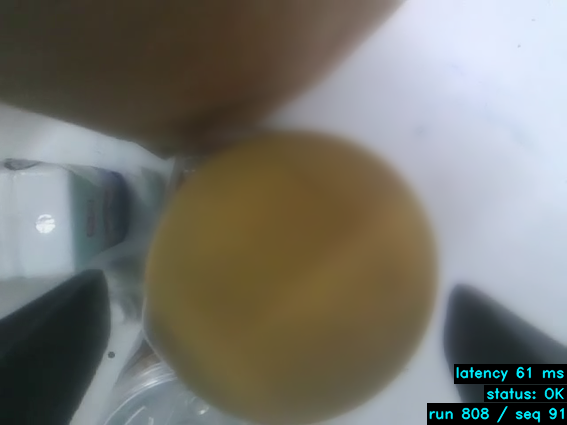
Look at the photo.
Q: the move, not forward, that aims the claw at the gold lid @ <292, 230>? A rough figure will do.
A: right: 4 millimeters and up: 16 millimeters
